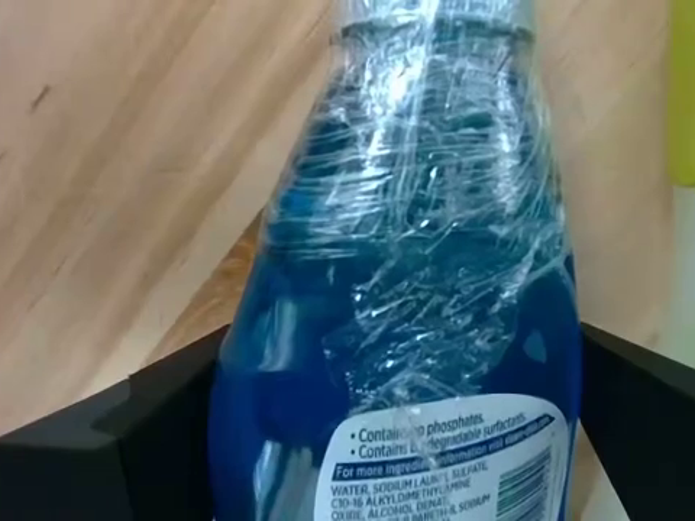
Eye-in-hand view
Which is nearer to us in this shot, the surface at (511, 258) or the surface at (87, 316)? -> The surface at (511, 258)
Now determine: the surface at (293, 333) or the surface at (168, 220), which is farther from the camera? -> The surface at (168, 220)
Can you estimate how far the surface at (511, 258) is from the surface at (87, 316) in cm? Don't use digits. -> Eight centimetres
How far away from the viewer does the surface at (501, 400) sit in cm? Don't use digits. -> Seven centimetres
